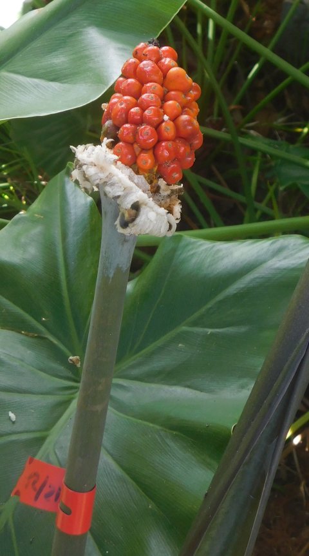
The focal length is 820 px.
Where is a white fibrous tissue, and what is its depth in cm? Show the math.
Position in the image: (127, 192)
Edges: (71, 147), (175, 228)
Apparent span = √((175 − 71)² + (228 − 147)²) = 132 px
Actual span ≈ 5.4 cm
Depth = focal length × actual span ÷ apparent span = 820 × 5.4 ÷ 132 = 33.5 cm
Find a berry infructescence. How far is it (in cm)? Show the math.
Position in the image: (154, 115)
Edges: (147, 42), (159, 176)
Apparent span = √((159 − 147)² + (176 − 42)²) = 135 px
Actual span ≈ 5.6 cm
Depth = focal length × actual span ÷ apparent span = 820 × 5.6 ÷ 135 = 34.0 cm
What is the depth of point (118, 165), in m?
0.336
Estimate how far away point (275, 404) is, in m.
0.348
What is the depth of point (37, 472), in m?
0.483
